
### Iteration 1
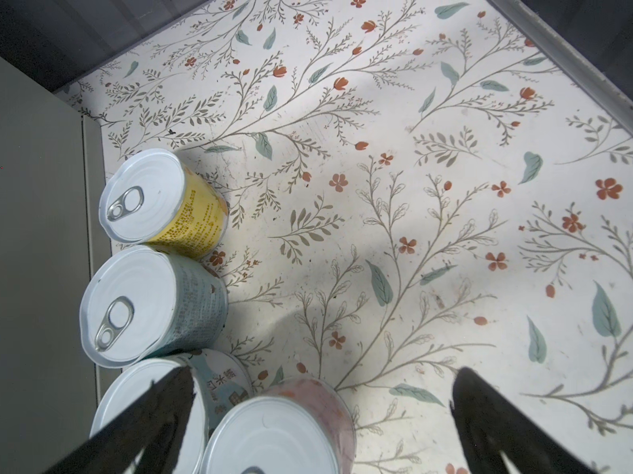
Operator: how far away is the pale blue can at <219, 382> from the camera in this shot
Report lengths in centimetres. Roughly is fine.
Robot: About 18 centimetres

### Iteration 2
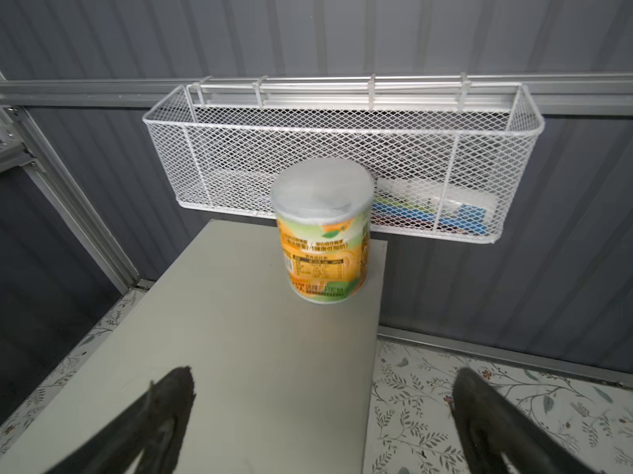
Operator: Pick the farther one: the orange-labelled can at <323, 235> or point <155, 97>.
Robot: Point <155, 97>
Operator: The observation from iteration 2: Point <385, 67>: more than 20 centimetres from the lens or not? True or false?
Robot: True

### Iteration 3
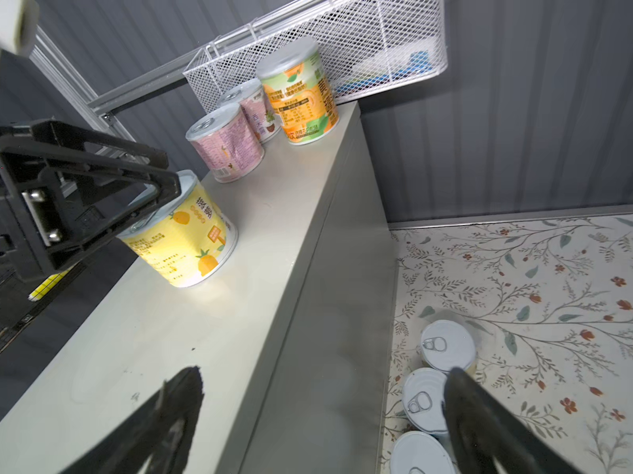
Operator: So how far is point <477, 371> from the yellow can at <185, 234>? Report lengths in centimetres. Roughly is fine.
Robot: About 45 centimetres
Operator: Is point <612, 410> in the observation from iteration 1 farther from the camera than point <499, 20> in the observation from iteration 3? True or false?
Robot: False
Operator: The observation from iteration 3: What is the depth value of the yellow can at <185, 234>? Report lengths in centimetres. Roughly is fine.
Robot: About 21 centimetres

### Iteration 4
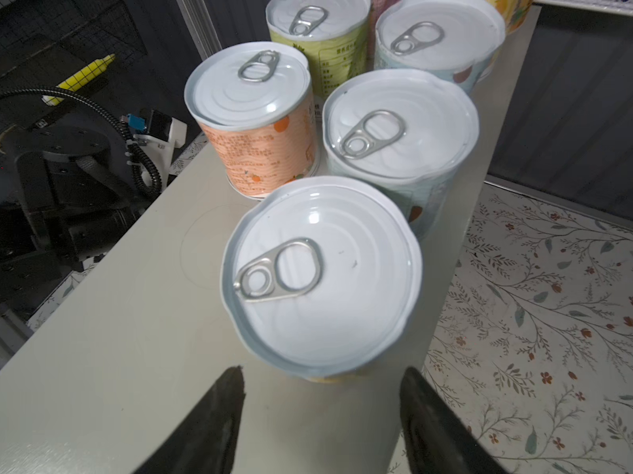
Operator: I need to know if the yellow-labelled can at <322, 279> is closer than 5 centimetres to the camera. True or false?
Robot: False
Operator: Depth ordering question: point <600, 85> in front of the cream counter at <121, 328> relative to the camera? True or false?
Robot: False
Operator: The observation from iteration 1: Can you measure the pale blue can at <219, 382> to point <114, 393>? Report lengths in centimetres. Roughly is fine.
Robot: About 6 centimetres
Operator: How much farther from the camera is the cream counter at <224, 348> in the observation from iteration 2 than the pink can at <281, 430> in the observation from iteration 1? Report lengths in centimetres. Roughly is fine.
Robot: 6 centimetres
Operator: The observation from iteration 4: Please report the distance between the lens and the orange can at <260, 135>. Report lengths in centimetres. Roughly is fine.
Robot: About 14 centimetres
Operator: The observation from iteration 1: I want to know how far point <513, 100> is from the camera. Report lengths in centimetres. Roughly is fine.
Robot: About 22 centimetres
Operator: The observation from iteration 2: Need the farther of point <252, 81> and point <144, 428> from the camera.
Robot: Point <252, 81>
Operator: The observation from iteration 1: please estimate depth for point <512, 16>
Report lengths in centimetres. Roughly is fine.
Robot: About 25 centimetres
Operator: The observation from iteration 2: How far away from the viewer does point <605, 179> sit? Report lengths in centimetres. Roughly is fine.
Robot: About 31 centimetres
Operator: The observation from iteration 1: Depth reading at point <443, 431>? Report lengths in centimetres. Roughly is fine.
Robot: About 17 centimetres
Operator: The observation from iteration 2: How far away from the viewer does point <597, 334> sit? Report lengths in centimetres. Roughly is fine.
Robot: About 46 centimetres
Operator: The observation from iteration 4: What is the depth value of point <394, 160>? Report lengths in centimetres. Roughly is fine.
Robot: About 12 centimetres
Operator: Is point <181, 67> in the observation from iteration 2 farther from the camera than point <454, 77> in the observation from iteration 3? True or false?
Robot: False
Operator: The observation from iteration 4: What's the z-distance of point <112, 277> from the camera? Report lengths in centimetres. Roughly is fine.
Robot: About 18 centimetres
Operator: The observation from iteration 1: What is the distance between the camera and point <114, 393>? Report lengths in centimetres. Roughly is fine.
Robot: About 17 centimetres
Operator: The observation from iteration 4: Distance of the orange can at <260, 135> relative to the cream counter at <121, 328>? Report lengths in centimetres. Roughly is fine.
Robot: About 14 centimetres
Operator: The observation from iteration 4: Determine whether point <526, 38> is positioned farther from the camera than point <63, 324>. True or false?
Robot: True
